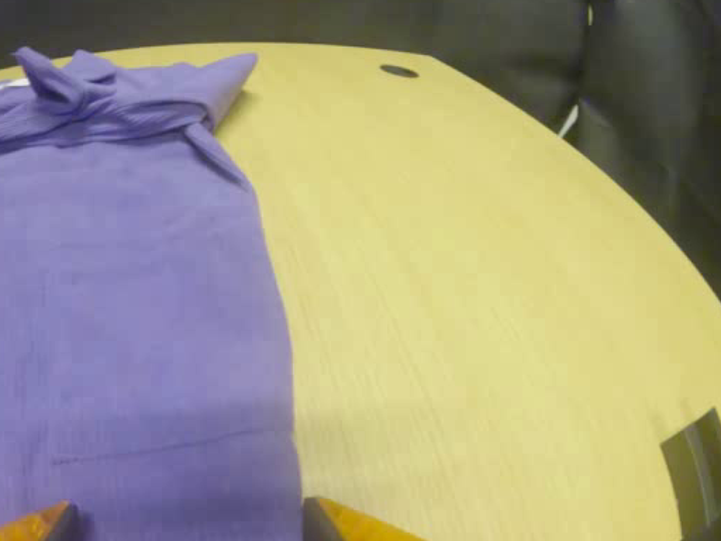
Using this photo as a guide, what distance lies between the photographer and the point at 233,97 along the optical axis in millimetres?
326

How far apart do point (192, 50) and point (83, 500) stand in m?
0.625

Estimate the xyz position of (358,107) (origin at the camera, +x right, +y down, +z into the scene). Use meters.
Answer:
(0.009, -0.179, 0.423)

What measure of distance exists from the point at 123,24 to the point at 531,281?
61.5 cm

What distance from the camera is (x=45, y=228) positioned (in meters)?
0.202

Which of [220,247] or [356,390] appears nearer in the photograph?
[356,390]

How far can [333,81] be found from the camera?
18.96 inches

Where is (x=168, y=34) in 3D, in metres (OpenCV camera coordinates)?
(-0.234, -0.398, 0.534)

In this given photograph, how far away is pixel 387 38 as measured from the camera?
661 mm

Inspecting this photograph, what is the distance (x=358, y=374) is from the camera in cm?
18.7

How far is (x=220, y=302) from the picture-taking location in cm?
19.3

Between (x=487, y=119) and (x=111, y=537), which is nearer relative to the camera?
(x=111, y=537)

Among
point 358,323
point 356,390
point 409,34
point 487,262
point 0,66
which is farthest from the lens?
point 409,34

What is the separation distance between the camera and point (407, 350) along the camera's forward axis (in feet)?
0.670

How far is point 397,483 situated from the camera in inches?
6.05

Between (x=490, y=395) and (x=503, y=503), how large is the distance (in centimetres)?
5.6

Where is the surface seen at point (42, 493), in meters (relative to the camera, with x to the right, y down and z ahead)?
(-0.099, 0.085, 0.105)

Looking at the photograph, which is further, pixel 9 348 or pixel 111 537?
pixel 9 348

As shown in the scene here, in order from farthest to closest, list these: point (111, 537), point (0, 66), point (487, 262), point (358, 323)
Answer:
1. point (0, 66)
2. point (487, 262)
3. point (358, 323)
4. point (111, 537)

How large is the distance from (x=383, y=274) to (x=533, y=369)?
0.316 feet

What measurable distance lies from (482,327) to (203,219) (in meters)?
0.161

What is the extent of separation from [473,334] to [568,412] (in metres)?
0.068

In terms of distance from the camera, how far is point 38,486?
4.16 inches
